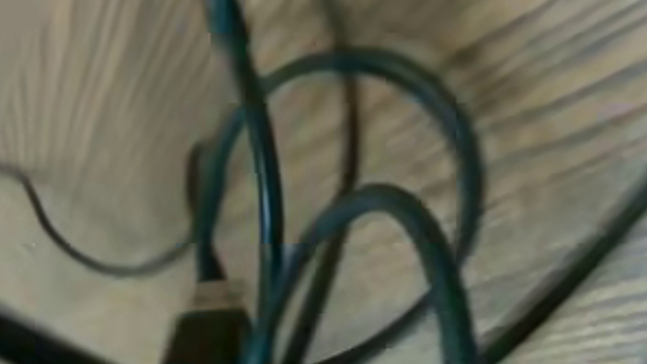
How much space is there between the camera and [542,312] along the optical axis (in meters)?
0.210

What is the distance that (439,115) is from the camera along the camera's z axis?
0.208m

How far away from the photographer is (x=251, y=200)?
0.943ft

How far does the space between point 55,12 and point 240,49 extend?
13.2 centimetres

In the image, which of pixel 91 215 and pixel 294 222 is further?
pixel 91 215

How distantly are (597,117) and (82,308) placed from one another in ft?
1.265

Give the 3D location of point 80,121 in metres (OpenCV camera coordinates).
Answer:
(-0.125, -0.031, 0.363)

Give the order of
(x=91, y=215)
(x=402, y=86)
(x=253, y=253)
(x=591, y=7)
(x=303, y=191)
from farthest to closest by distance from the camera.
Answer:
1. (x=91, y=215)
2. (x=253, y=253)
3. (x=303, y=191)
4. (x=402, y=86)
5. (x=591, y=7)

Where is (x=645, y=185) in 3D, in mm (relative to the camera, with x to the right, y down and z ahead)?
(78, 1, 174)

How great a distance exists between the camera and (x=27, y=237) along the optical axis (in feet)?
1.604

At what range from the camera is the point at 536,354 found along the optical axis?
0.217 meters

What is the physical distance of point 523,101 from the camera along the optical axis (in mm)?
188

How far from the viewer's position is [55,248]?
457mm

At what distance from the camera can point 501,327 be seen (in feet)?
0.730

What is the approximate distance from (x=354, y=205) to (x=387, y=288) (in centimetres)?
3.7

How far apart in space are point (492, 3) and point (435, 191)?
0.061 metres

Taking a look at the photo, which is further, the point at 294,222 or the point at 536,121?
the point at 294,222

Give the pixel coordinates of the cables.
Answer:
(349, 262)
